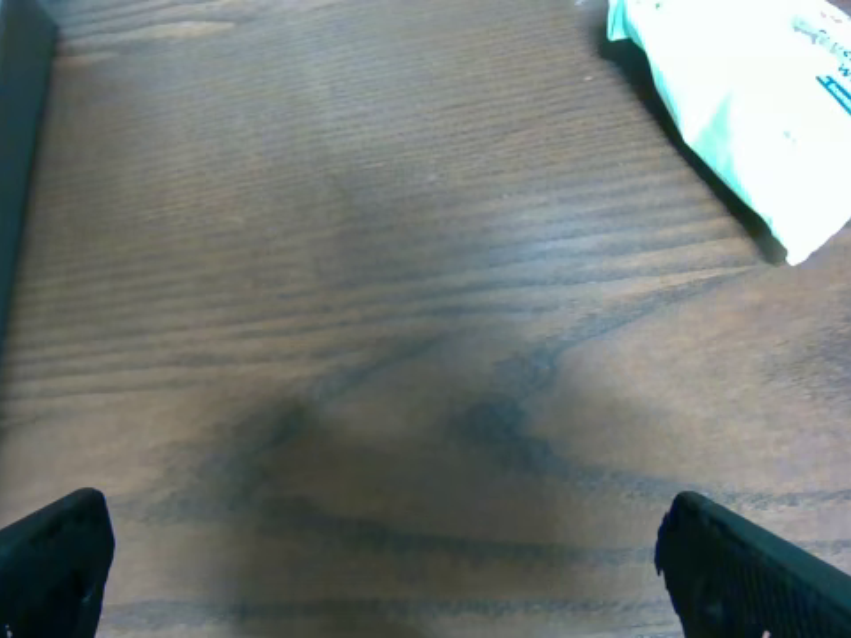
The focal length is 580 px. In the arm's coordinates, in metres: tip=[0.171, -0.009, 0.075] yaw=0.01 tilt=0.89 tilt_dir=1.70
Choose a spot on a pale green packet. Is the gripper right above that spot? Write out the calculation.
Pale green packet: at (807, 114)
Going straight down, the gripper lands at: (416, 548)
Error right in the image ≈ 0.129 m
Error up in the image ≈ 0.129 m
Image right, in the arm's axes = (cos(yaw), sin(yaw)) = (cos(0.01), sin(0.01)) = (1.000, 0.010)
Image up, in the arm's axes = (-sin(yaw), cos(yaw)) = (-0.010, 1.000)
Move = error right × image right + error up × image up = 0.129 × (1.000, 0.010) + 0.129 × (-0.010, 1.000) = (0.128, 0.130) m
Goal = tip + move = (0.171, -0.009) + (0.128, 0.130) = (0.299, 0.121) m
Distance to move = √(0.128² + 0.130²) = 0.182 m
Lined up (within 0.02 m)? 0.182 ≥ 0.02, so no
